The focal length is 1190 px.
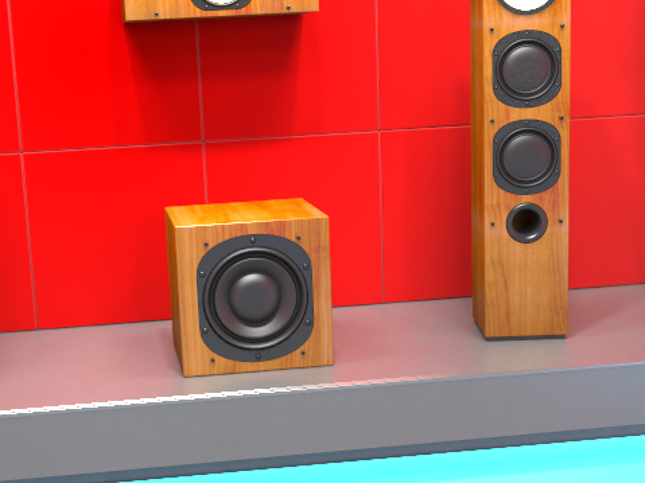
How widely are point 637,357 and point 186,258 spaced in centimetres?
107

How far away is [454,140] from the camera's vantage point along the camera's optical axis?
11.3 ft

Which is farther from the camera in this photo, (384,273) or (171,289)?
(384,273)

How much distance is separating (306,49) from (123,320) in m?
0.92

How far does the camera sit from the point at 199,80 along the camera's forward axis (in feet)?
10.8

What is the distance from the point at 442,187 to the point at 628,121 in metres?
0.57

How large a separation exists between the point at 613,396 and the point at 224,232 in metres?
0.97

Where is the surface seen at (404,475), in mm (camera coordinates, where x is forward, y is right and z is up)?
(2805, 192, -551)

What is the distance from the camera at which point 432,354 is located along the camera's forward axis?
2918mm

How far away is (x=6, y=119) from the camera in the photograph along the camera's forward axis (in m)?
3.20

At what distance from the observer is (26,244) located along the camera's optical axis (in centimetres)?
326

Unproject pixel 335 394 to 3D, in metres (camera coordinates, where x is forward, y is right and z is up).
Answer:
(2.67, 0.03, -0.34)

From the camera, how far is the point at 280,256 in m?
2.77

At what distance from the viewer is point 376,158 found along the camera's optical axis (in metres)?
3.42

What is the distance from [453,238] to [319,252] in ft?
2.63

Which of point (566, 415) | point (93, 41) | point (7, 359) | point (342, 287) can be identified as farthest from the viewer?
point (342, 287)

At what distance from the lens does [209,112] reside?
10.8 feet

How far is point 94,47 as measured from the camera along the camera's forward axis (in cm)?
322

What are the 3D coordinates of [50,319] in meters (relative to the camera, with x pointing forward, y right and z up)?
(3.31, -0.76, -0.22)

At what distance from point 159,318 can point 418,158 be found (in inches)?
34.0

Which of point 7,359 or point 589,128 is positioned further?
point 589,128

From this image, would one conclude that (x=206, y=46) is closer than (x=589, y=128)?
Yes

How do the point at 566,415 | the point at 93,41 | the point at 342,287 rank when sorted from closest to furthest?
the point at 566,415 < the point at 93,41 < the point at 342,287
